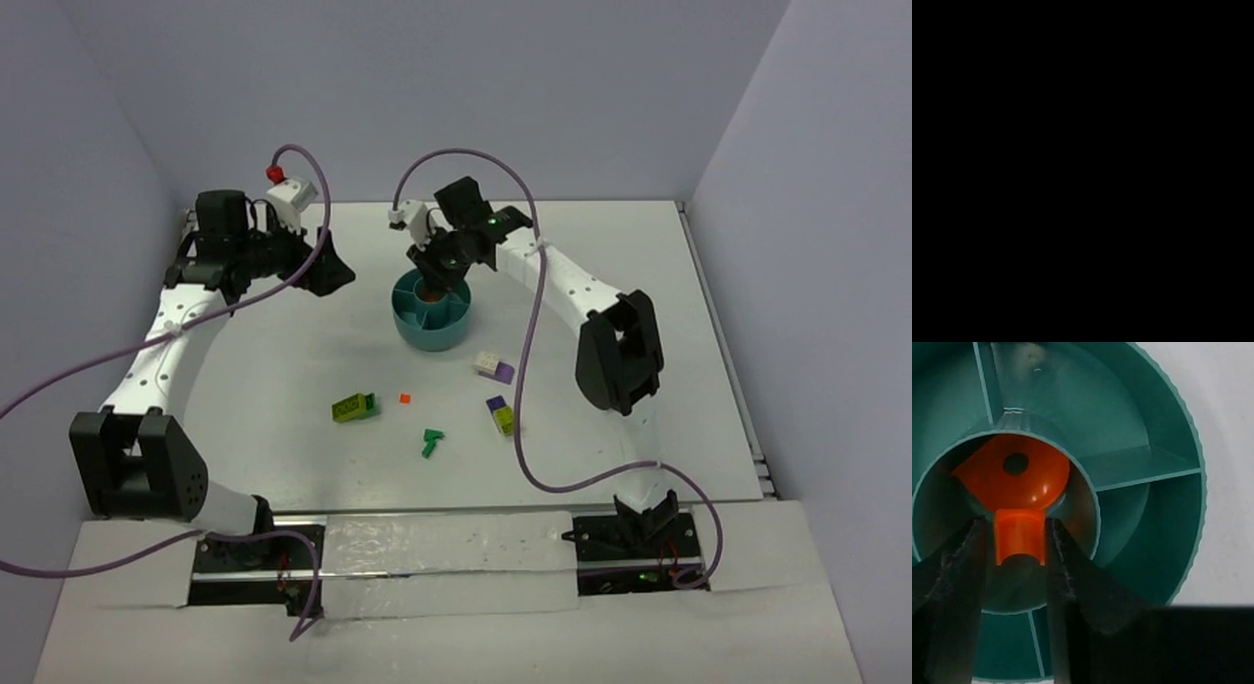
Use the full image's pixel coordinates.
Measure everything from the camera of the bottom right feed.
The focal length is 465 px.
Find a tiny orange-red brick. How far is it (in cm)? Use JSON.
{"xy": [1021, 539], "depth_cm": 14.7}
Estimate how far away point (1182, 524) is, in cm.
18.5
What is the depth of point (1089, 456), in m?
0.235
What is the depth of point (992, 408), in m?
0.173
